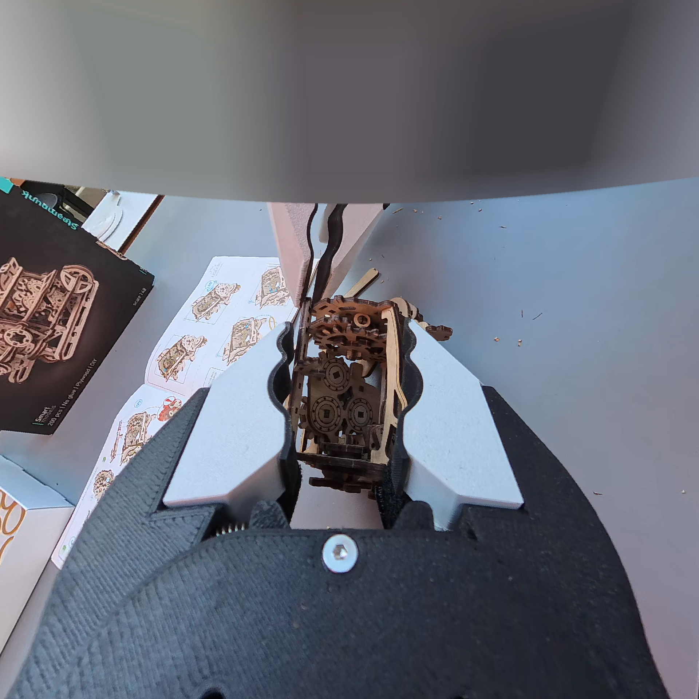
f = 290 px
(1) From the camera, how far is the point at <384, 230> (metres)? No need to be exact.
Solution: About 0.25 m.
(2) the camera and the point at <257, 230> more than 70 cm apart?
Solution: Nope.
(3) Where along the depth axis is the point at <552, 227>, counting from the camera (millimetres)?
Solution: About 197 mm.
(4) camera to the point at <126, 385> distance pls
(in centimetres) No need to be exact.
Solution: About 30 cm.
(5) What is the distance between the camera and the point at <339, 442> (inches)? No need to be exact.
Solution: About 6 in.
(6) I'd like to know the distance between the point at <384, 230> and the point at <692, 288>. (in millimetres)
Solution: About 193 mm.
